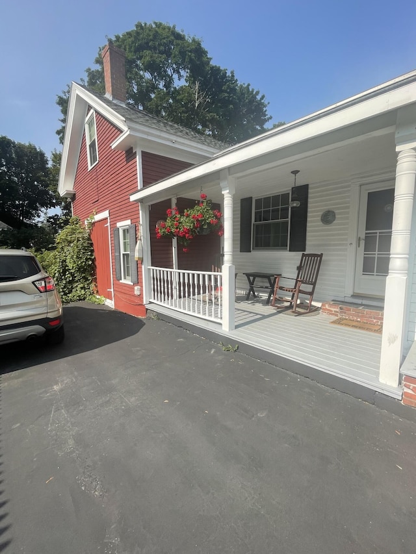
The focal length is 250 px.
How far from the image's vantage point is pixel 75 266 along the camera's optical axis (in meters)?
7.80

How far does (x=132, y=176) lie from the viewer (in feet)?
17.8

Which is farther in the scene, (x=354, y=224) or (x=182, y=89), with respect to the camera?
(x=182, y=89)

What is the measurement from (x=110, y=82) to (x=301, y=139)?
729 cm

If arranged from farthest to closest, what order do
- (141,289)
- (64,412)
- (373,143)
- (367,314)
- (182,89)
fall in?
(182,89) → (141,289) → (367,314) → (373,143) → (64,412)

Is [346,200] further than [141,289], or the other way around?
[141,289]

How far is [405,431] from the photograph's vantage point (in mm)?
1885

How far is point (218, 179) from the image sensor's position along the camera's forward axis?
364 cm

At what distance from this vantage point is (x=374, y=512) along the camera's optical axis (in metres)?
1.32

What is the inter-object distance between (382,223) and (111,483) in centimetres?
481

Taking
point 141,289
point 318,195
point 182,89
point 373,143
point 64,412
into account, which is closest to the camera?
point 64,412

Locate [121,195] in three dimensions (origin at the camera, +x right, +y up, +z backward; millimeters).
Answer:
(-2083, 1965, -5957)

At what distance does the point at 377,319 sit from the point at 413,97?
9.78ft

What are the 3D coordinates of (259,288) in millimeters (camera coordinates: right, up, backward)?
(1227, -278, -5848)

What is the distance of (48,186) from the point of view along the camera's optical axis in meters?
19.9

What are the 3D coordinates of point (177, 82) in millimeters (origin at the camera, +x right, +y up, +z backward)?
(-2575, 16613, -20984)

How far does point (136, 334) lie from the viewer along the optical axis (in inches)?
174

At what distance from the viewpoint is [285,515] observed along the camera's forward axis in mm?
1320

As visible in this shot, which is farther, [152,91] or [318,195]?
[152,91]

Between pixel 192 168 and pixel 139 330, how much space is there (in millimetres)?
2983

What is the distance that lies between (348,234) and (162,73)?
23746 mm

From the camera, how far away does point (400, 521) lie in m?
1.26

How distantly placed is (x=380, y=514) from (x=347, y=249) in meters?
3.92
